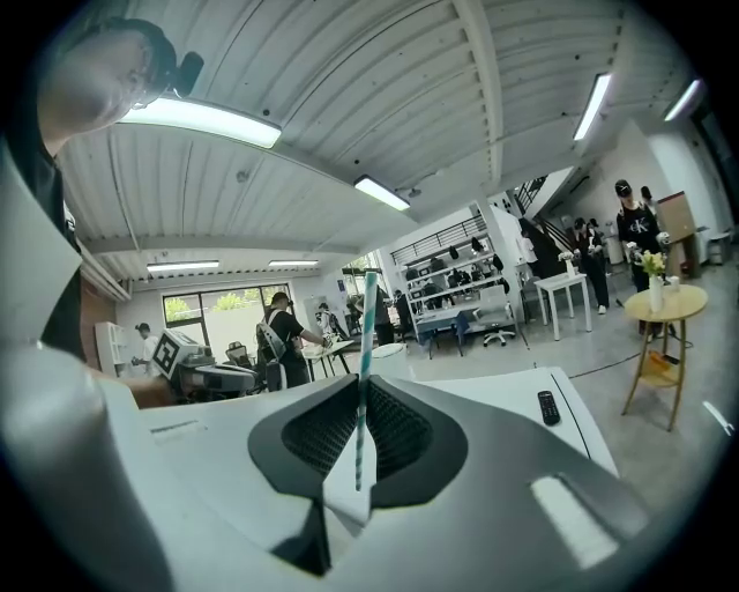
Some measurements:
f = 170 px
- Where along the depth axis is the spot at pixel [335, 256], counting from the camera? Roughly is fine.
- 5.0 m.
- The spot at pixel [500, 276] or the spot at pixel [482, 396], farther from camera?
- The spot at pixel [500, 276].
- What's the range from the camera to the spot at pixel [383, 134]? Roughly is fine.
- 1.5 m.
- Looking at this photo, would you say the spot at pixel [412, 273] is nearer to the camera than the spot at pixel [519, 335]?
- No.
